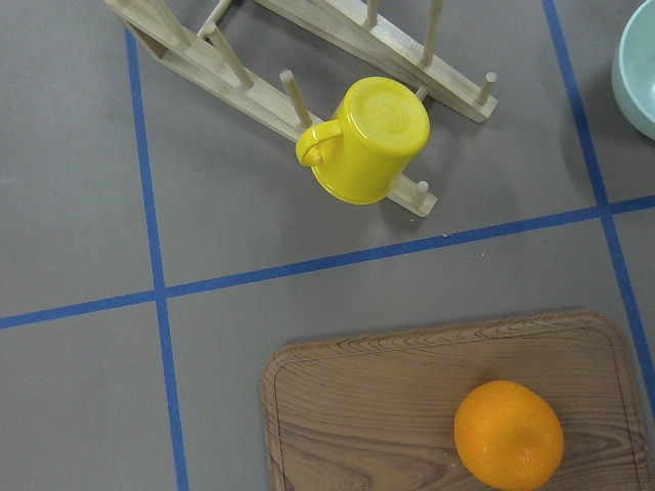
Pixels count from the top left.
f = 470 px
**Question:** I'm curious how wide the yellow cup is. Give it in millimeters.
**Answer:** 65 millimeters

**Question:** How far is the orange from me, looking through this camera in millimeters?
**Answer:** 327 millimeters

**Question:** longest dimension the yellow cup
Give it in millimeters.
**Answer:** 96 millimeters

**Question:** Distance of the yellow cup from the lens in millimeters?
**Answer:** 318 millimeters

